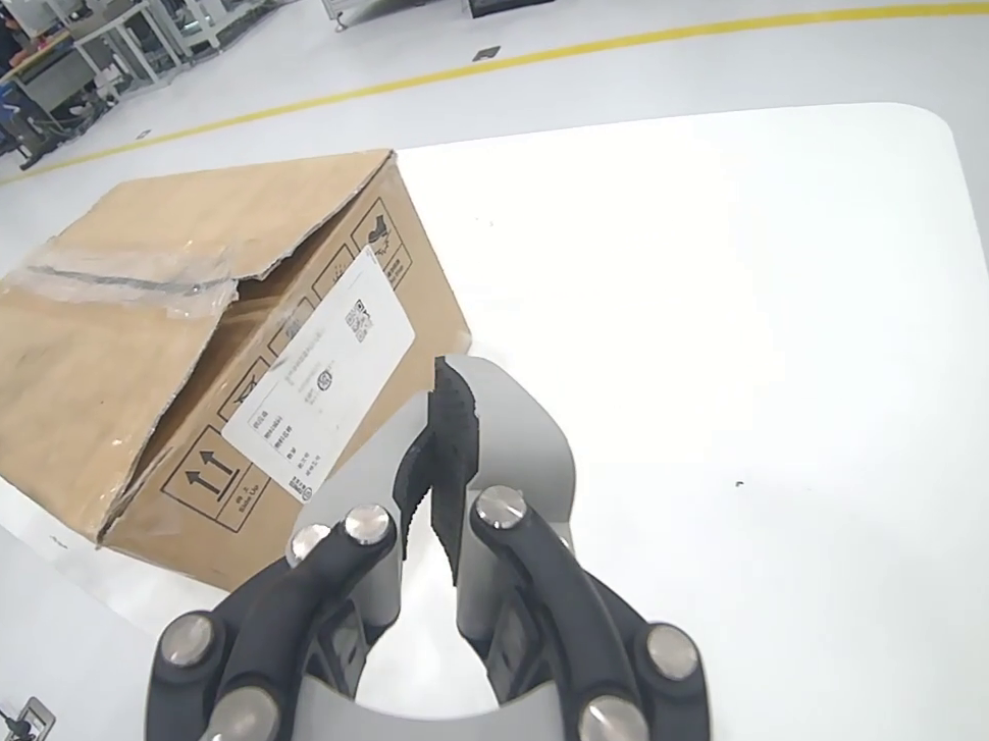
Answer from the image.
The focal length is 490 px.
Q: If this photo were rotated 180 degrees, would the box at (157, 340) end up right of centre?
[A] yes [B] no
A: A
Q: Suppose a toy car drives from the box at (157, 340) straight to the photo's right side. Does it have to cross the middle of the photo?
[A] no [B] yes
A: B
